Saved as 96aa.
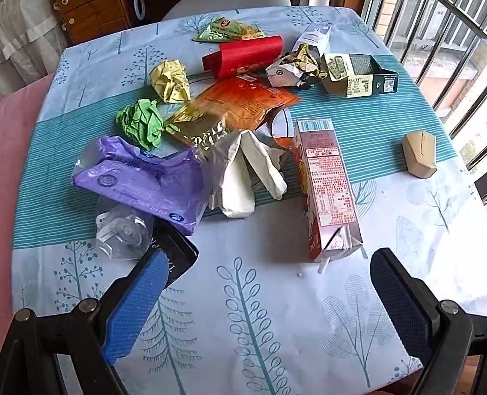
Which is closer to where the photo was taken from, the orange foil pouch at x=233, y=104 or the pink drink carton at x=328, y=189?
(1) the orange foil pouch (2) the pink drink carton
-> 2
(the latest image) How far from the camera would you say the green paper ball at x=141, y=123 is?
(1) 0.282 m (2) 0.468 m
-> 1
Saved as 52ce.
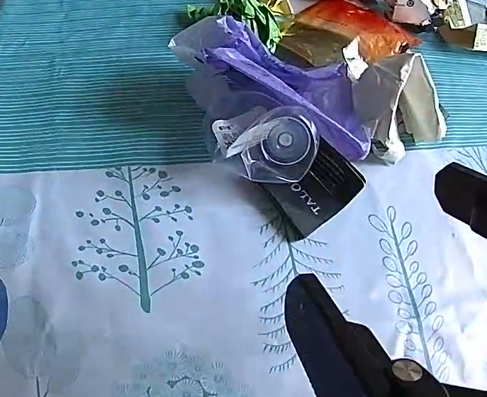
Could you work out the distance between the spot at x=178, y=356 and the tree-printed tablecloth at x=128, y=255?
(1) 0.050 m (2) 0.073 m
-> 2
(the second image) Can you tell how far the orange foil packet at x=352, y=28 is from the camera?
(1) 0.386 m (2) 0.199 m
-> 1
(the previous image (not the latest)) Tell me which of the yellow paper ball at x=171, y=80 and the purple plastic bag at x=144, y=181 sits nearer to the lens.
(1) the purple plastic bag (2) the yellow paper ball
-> 1
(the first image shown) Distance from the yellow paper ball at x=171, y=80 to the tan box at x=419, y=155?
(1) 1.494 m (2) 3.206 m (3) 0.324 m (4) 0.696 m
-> 3
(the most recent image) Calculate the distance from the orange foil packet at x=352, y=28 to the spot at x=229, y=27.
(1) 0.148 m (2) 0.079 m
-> 1
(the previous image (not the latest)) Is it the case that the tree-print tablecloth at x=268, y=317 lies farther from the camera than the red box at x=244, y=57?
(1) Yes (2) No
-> 2
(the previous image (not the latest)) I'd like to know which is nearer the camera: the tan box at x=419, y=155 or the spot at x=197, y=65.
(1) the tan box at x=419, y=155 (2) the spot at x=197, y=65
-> 1
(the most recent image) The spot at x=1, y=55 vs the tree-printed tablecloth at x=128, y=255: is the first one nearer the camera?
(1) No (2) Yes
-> 1
